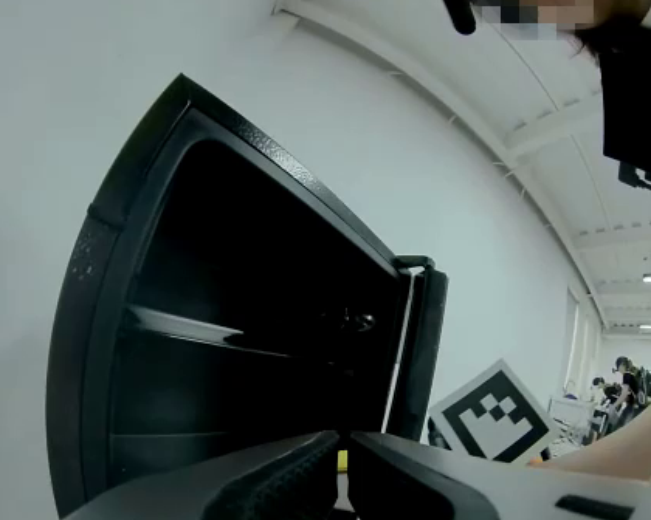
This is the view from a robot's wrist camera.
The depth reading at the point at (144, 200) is 12 centimetres.
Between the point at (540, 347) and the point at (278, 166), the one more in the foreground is the point at (278, 166).
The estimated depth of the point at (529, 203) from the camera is 200 centimetres.
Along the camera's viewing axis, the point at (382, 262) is 31 centimetres out.
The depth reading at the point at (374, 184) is 121 centimetres.
